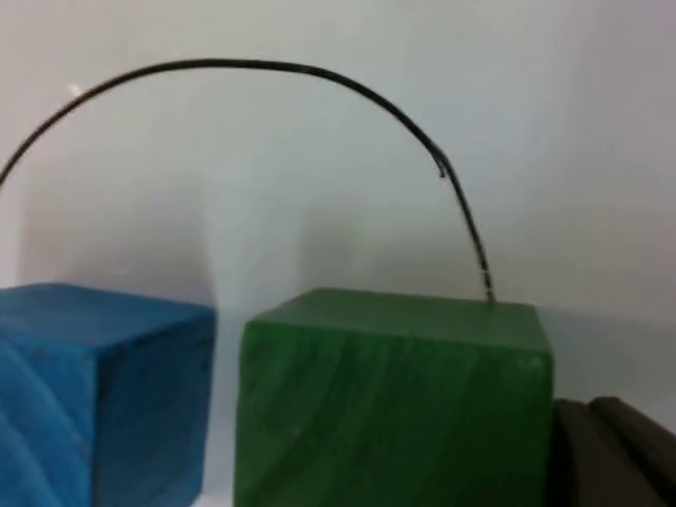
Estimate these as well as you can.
Measured from the camera, the blue cube at pixel [100, 392] is 0.11 metres away.
In this image, the depth of the green cube at pixel [391, 401] is roughly 0.10 metres.
The direct distance between the blue cube at pixel [100, 392] and the green cube at pixel [391, 401] works out to 0.05 metres.
